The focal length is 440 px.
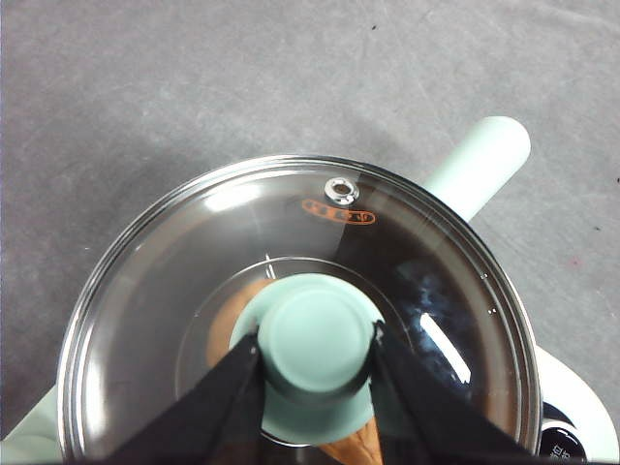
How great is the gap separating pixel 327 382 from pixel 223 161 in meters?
0.26

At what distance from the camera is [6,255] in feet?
0.98

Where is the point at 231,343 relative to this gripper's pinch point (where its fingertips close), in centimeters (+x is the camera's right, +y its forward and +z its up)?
(-2.7, 0.7, -0.3)

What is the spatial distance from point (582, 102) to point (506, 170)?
0.752ft

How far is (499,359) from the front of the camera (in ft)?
0.53

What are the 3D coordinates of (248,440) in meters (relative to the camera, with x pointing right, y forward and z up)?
(-0.016, 0.103, -0.048)

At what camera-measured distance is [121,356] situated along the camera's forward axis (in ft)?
0.51

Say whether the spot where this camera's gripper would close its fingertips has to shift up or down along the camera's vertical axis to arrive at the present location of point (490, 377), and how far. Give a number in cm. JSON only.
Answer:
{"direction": "down", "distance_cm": 2.3}

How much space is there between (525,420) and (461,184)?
0.350 feet

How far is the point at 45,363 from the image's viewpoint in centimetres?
27.5

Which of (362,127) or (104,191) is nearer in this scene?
(104,191)

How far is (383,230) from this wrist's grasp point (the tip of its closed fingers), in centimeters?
6.9

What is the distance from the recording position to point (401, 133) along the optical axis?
1.183 ft

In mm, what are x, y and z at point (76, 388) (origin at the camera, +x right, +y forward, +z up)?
(-79, 144, -51)

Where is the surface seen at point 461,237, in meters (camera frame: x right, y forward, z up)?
(0.057, 0.175, -0.002)

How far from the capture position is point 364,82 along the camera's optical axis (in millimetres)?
376

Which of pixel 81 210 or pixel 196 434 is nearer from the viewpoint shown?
pixel 196 434

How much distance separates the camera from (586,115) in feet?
1.25

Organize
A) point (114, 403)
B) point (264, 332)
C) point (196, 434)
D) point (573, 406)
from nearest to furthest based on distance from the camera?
point (196, 434)
point (264, 332)
point (114, 403)
point (573, 406)

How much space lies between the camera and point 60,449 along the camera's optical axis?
0.14 m

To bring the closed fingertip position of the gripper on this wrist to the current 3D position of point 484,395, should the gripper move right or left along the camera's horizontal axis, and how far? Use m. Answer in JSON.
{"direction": "right", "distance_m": 0.059}

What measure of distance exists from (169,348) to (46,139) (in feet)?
0.82

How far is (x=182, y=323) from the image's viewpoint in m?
0.17

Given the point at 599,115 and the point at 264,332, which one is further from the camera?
the point at 599,115

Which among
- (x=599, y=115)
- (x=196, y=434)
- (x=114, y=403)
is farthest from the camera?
(x=599, y=115)

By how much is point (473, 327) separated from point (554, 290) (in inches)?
7.52

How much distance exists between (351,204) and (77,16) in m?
0.34
